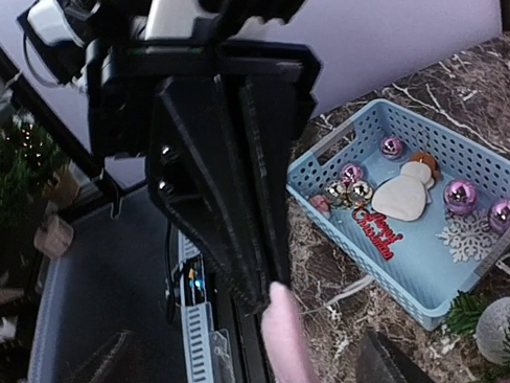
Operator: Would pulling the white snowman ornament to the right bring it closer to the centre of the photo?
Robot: no
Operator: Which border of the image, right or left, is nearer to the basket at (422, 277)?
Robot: right
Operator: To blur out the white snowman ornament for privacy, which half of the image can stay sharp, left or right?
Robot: left
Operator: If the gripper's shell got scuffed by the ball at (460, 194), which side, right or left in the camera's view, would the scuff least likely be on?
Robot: left
